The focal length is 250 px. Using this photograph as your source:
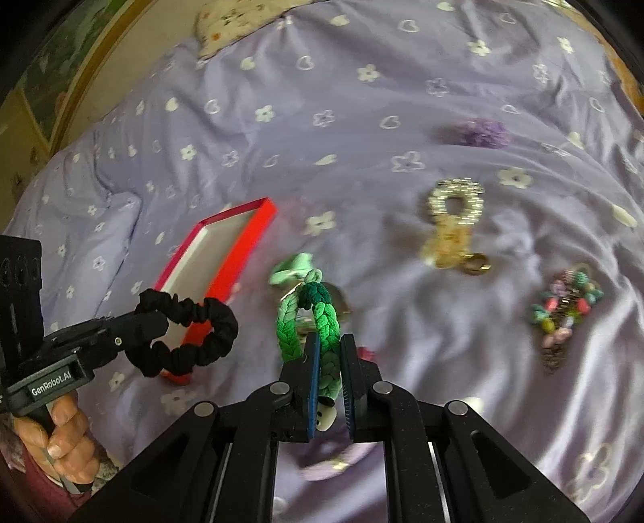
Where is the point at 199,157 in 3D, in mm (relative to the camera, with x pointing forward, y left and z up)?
(530, 332, 306)

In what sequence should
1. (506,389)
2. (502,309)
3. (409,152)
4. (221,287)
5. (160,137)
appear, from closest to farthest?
(506,389), (502,309), (221,287), (409,152), (160,137)

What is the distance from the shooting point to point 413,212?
0.792 ft

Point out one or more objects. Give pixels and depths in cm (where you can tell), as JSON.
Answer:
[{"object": "pearl bracelet", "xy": [457, 199]}, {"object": "purple scrunchie", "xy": [481, 133], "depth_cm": 24.6}, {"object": "green braided bracelet", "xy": [318, 318]}, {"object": "gold ring", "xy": [477, 266]}]

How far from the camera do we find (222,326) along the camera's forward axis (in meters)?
0.156

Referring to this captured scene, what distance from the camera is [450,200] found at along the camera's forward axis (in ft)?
0.739

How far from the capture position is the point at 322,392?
0.111 meters

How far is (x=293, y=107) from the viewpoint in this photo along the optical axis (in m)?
0.452

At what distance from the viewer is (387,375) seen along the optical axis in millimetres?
154

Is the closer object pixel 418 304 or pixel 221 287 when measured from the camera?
pixel 418 304

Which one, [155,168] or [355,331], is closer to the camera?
[355,331]

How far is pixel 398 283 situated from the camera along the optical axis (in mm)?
203

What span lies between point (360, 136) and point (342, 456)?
44.4 cm

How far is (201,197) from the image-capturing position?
1.752 feet

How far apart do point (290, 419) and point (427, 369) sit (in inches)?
4.35

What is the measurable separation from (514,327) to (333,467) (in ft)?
0.484

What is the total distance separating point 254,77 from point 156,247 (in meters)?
0.488

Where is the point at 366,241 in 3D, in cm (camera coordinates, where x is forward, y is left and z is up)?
(24.6, -3.9, 3.4)
